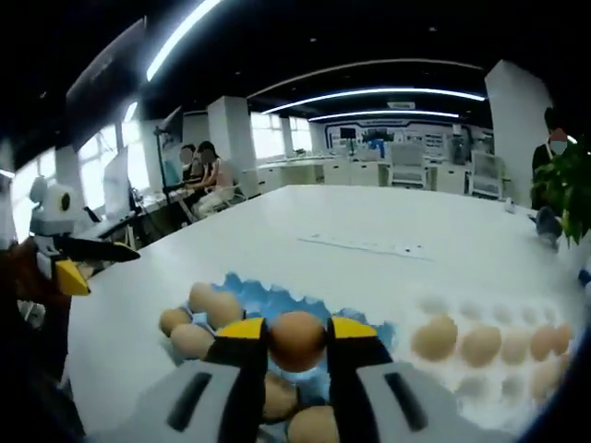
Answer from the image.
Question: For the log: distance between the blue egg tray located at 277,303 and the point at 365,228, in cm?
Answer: The actual distance between the blue egg tray located at 277,303 and the point at 365,228 is close to 30.9 cm.

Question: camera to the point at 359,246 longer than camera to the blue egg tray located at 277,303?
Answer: Yes.

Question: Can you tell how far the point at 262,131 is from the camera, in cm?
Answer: In this image, the depth of the point at 262,131 is roughly 533.1 cm.

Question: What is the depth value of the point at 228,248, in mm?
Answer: The depth of the point at 228,248 is 436 mm.

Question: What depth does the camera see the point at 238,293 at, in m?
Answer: The point at 238,293 sits 0.258 m from the camera.

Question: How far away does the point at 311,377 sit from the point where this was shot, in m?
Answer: The distance from the camera to the point at 311,377 is 0.125 m.

